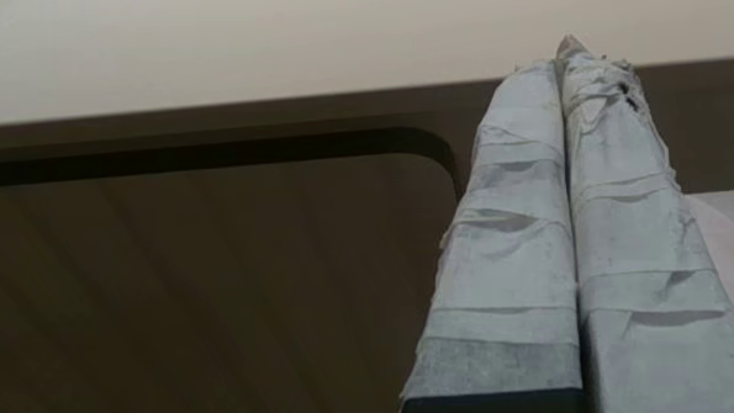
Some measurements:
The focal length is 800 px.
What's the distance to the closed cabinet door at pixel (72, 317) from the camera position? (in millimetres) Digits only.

465

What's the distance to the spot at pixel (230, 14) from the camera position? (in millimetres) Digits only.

374

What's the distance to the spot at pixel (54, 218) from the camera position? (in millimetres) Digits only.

394

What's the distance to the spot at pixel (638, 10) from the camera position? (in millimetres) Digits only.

319

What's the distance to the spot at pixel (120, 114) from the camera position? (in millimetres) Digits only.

341

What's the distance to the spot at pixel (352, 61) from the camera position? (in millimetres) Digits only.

333

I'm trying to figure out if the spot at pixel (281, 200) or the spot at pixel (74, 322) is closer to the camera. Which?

spot at pixel (281, 200)

